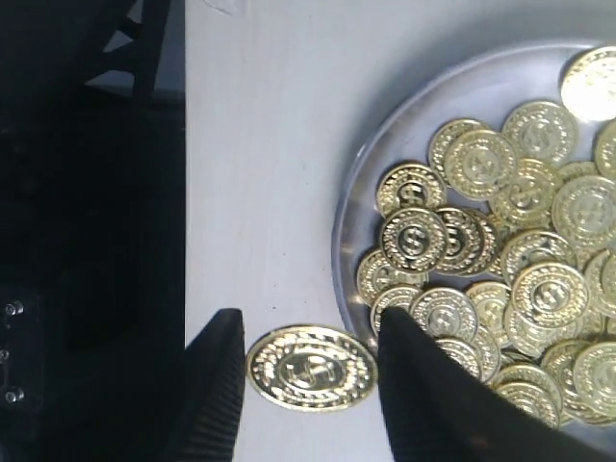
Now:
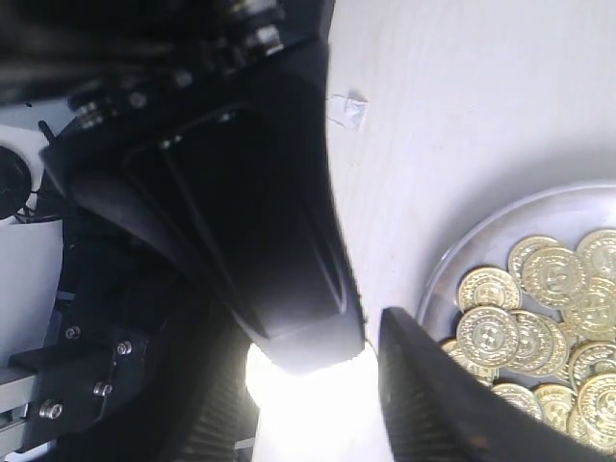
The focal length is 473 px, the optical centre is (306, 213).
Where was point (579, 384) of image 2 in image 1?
[513, 278]
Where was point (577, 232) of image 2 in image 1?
[501, 110]
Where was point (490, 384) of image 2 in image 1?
[419, 290]
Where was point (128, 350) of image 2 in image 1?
[19, 310]
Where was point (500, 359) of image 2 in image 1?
[428, 263]
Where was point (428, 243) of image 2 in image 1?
[341, 146]
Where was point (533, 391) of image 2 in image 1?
[465, 291]
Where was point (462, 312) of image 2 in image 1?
[384, 217]
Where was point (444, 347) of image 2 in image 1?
[367, 259]
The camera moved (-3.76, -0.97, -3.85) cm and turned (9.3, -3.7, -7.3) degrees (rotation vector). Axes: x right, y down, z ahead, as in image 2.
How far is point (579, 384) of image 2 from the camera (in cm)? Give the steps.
Same point in image 1: (513, 278)
Lens distortion: small
With the camera's turn undone = (513, 278) rotated by (-9.3, 3.7, 7.3) degrees = (544, 392)
Shift in x = 544 - 579 = -35 px
Pixels from centre = 544 - 306 = 238 px
Depth = (focal length * move right - pixels from centre * move ahead) / shift = (473 * (-3.76) - 238 * (-3.85)) / (-35) = (-1778.48 - (-916.3)) / (-35) = -862.18 / (-35) = 24.6 cm
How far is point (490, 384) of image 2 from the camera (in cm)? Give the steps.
Same point in image 1: (419, 290)
Lens distortion: small
With the camera's turn undone = (419, 290) rotated by (-9.3, 3.7, 7.3) degrees = (441, 391)
Shift in x = 441 - 490 = -49 px
Pixels from centre = 441 - 306 = 135 px
Depth = (focal length * move right - pixels from centre * move ahead) / shift = (473 * (-3.76) - 135 * (-3.85)) / (-49) = (-1778.48 - (-519.75)) / (-49) = -1258.73 / (-49) = 25.7 cm
